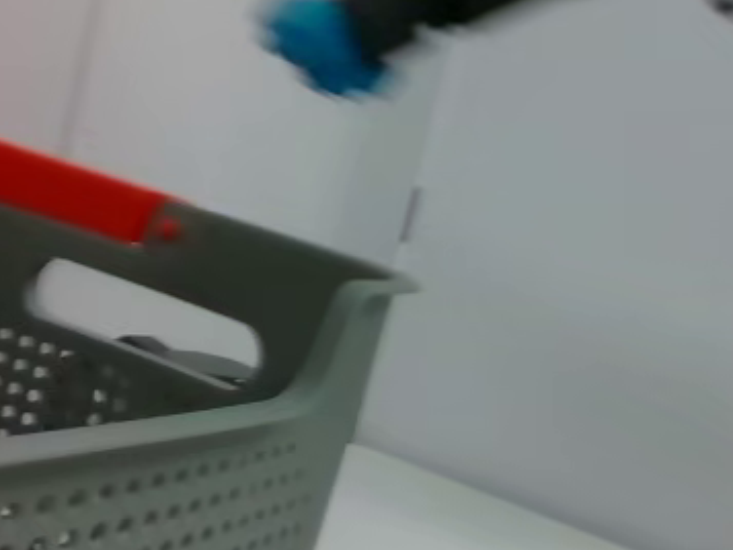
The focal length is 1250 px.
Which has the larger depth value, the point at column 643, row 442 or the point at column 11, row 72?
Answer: Out of the point at column 643, row 442 and the point at column 11, row 72, the one further from the camera is the point at column 643, row 442.
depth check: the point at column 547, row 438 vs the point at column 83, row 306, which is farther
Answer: Comparing the point at column 547, row 438 with the point at column 83, row 306, the object at greater depth is the point at column 547, row 438.
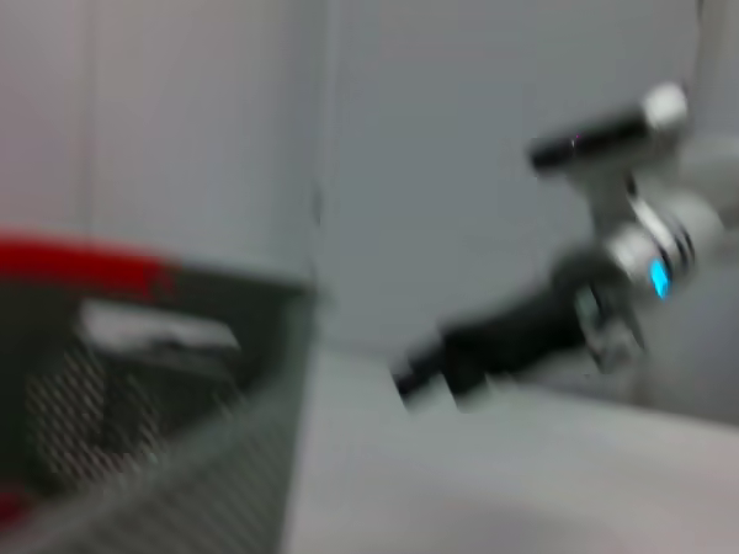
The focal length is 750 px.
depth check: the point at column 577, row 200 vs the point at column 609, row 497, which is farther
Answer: Comparing the point at column 577, row 200 with the point at column 609, row 497, the object at greater depth is the point at column 577, row 200.
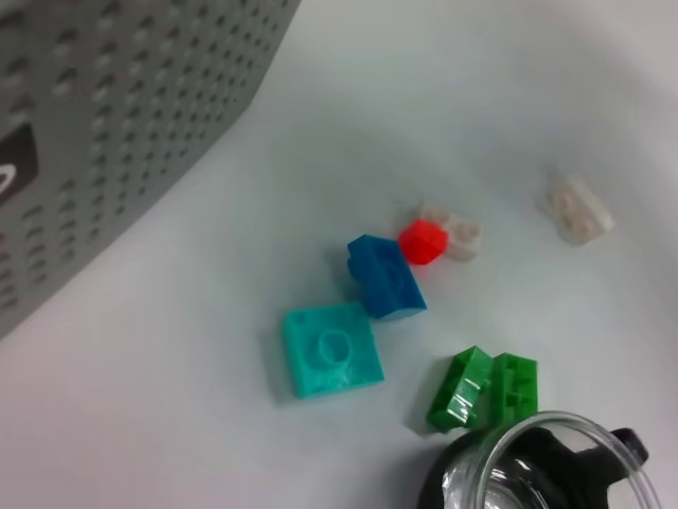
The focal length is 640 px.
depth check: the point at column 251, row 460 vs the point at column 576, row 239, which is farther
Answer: Comparing the point at column 251, row 460 with the point at column 576, row 239, the object at greater depth is the point at column 576, row 239.
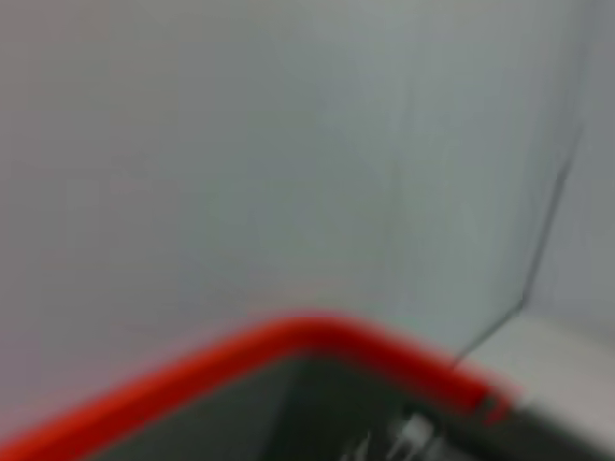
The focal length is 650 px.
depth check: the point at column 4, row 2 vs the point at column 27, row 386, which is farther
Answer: Comparing the point at column 4, row 2 with the point at column 27, row 386, the object at greater depth is the point at column 27, row 386.
